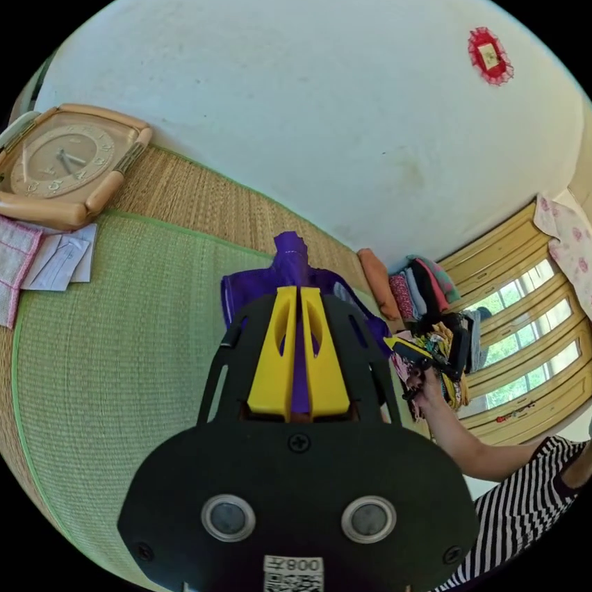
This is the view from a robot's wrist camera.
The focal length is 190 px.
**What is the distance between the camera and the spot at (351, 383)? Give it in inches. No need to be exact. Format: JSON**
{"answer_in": 3}

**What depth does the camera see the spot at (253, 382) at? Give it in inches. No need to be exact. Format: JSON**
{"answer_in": 3}

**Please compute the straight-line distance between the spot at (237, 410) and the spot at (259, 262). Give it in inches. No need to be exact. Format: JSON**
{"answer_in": 18}

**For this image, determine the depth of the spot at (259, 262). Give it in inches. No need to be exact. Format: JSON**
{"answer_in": 20}

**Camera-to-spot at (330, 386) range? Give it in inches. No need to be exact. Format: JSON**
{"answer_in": 3}

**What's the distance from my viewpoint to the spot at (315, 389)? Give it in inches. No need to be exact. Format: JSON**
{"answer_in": 3}

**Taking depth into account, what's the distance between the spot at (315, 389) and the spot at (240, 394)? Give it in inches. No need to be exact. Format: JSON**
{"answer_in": 1}

